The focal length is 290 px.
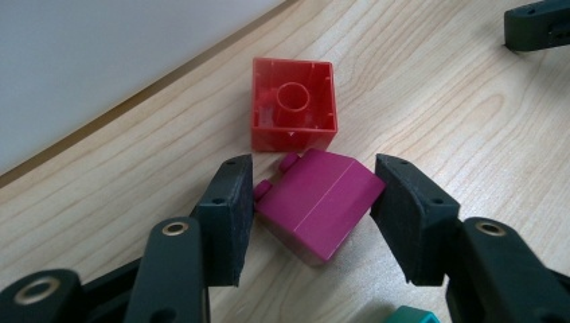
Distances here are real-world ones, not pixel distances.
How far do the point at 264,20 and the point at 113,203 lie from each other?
4.37 inches

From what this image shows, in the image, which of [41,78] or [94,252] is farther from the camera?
[94,252]

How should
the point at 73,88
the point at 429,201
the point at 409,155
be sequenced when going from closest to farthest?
1. the point at 429,201
2. the point at 73,88
3. the point at 409,155

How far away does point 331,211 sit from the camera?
3.16 inches

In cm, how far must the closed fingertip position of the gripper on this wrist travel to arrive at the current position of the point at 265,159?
2.3

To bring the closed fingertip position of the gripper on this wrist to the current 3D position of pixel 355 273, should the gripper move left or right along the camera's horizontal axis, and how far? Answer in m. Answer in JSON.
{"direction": "right", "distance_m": 0.018}

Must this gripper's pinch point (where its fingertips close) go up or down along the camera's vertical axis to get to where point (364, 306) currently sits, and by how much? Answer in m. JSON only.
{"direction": "down", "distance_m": 0.047}

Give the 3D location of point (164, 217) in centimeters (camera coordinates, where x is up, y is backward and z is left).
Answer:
(-2.1, -11.1, 4.6)

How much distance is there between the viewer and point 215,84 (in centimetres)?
13.4

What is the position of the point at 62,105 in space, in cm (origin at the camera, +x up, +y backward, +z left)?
(1.9, -9.5, 7.3)

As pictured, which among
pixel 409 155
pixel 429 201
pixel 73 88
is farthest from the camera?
pixel 409 155

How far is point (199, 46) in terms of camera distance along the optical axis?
0.120m

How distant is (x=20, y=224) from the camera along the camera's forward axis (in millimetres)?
105

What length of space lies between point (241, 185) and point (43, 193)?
8.5 cm

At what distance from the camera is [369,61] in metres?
0.148

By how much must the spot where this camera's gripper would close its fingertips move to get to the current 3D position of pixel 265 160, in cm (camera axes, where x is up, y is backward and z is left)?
(0.8, -1.0, 1.8)

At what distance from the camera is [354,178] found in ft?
0.276

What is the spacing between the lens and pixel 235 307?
10.4cm

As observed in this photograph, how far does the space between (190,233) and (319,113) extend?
5.9cm

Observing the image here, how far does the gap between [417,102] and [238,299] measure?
0.120 m

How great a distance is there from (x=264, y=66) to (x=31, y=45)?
0.064m

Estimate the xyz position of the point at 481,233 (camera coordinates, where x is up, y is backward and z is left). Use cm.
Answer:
(-1.6, -6.3, -4.3)

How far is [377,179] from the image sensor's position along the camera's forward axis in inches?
3.36

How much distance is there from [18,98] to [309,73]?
0.303ft

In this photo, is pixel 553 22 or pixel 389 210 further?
pixel 553 22

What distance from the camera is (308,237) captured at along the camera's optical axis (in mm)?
77

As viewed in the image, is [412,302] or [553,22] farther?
[553,22]
